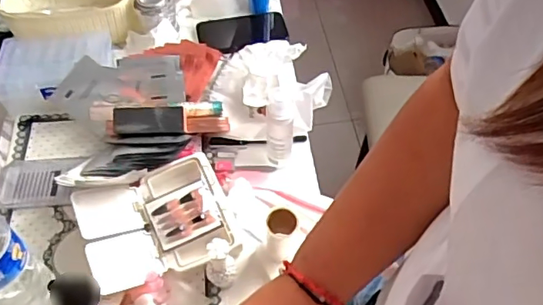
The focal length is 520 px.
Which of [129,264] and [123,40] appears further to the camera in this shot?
[123,40]

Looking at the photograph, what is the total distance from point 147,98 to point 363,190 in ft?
1.45

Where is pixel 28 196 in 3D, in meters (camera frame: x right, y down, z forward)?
(-0.323, 0.057, 0.712)

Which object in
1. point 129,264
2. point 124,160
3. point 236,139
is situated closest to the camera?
point 129,264

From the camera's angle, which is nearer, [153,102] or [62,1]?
[153,102]

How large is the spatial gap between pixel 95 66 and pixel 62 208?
0.20m

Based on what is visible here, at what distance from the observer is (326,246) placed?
45.2cm

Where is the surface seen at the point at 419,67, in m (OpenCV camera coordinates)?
(0.432, -0.249, 1.507)

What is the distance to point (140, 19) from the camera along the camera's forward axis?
828mm

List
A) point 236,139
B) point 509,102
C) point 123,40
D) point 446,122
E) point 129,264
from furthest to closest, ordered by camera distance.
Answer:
point 123,40 > point 236,139 > point 129,264 > point 446,122 > point 509,102

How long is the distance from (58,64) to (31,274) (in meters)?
0.32

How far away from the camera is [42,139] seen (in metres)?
0.77

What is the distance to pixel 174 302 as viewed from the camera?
2.070 ft

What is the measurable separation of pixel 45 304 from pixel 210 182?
0.23 metres

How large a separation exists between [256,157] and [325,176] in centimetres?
83.1

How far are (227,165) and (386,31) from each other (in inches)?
55.51

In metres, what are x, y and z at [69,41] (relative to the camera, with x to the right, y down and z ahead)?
(-0.314, -0.174, 0.821)

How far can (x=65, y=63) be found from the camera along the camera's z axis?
78.5 cm

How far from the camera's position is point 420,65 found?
150.3cm

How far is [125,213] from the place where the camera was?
648 mm

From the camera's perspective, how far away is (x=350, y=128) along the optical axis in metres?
1.66

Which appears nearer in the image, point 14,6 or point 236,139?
point 236,139

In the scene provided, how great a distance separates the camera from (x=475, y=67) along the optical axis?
10.60 inches
